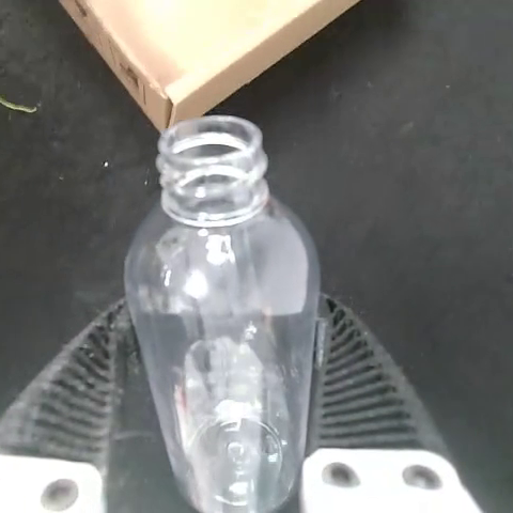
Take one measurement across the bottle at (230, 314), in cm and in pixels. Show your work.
Actual span ≈ 4.3 cm
Opposite edges: (131, 314), (315, 314)
Span in the image = 315 - 131 = 184 px
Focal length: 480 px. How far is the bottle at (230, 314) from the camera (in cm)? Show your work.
Distance = focal length * actual span / span in the image = 480 * 4.3 / 184 = 11.2 cm
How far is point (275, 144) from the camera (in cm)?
24.2
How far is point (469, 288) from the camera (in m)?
0.250
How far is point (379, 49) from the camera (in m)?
0.252
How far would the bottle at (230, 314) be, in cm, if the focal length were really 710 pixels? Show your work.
Distance = focal length * actual span / span in the image = 710 * 4.3 / 184 = 16.6 cm
